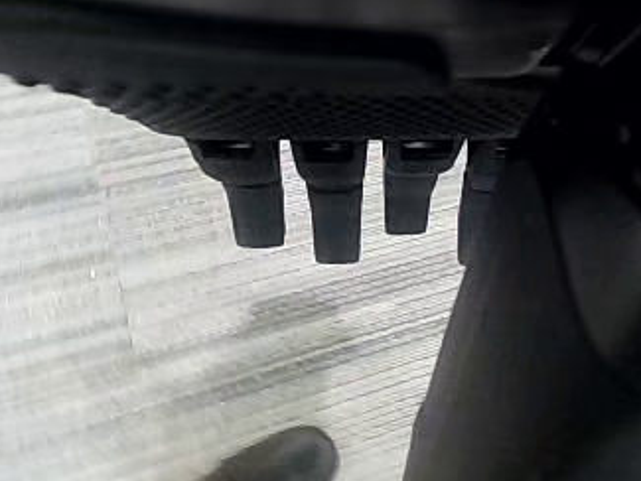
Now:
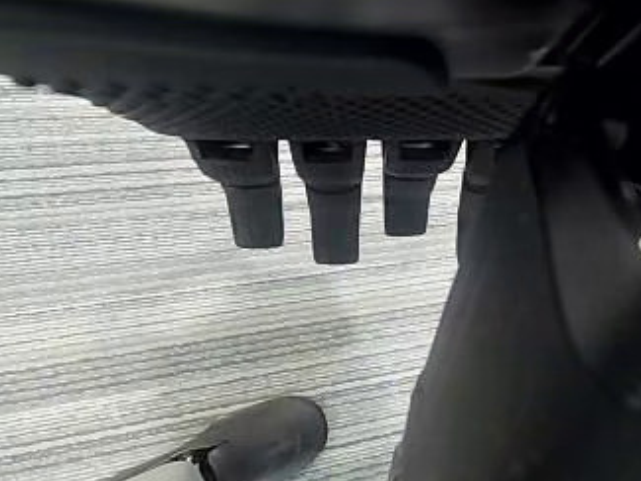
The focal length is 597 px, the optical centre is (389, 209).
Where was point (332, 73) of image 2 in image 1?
on the gripper
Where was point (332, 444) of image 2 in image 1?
hidden
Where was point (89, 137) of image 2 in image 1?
hidden
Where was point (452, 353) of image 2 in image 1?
on the gripper
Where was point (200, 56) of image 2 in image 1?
on the gripper
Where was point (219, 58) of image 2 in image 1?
on the gripper
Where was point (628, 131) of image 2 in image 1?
on the gripper
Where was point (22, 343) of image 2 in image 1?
[244, 273]
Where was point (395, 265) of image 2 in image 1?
hidden
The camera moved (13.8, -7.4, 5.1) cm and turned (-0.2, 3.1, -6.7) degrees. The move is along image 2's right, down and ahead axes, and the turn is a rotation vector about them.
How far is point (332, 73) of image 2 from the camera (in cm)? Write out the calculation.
Match in image 1: it moves with the camera, so can't triangulate
Depth by eye ~ 6.9 cm
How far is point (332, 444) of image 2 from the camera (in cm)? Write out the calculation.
Match in image 1: hidden, so can't triangulate
Depth by eye ~ 55.4 cm
